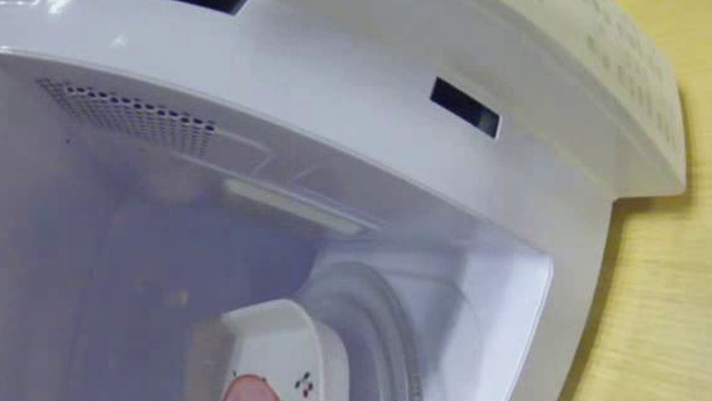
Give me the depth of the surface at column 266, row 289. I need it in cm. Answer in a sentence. The depth at the surface at column 266, row 289 is 34 cm.
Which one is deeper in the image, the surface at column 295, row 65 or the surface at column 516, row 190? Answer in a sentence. Between the surface at column 295, row 65 and the surface at column 516, row 190, the one that lies farther from the camera is the surface at column 516, row 190.
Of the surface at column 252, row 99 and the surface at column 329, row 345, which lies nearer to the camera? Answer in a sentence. Comparing how far the surface at column 252, row 99 and the surface at column 329, row 345 are from the camera, the nearer is the surface at column 252, row 99.
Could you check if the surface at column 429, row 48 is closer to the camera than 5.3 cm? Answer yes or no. no
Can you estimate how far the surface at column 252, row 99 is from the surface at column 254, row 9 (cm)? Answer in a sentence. The vector from the surface at column 254, row 9 to the surface at column 252, row 99 has a length of 3 cm.
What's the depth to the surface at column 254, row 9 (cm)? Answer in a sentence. Measured from the camera, the surface at column 254, row 9 is 9 cm away.
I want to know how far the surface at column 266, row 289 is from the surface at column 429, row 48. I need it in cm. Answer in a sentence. A straight line from the surface at column 266, row 289 to the surface at column 429, row 48 would be 29 cm long.
